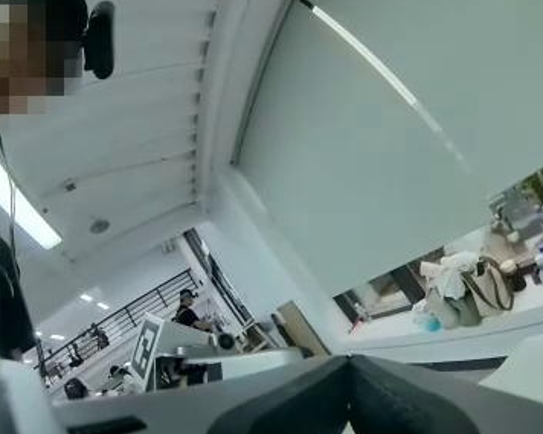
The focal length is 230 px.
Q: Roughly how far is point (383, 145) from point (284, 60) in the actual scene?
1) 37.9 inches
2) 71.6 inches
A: 1
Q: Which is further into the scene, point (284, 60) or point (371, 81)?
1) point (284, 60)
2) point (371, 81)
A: 1
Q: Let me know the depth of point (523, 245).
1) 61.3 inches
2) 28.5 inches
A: 2
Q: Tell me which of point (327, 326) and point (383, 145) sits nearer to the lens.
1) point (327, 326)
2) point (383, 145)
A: 2
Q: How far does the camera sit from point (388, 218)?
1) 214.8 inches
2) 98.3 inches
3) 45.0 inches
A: 3
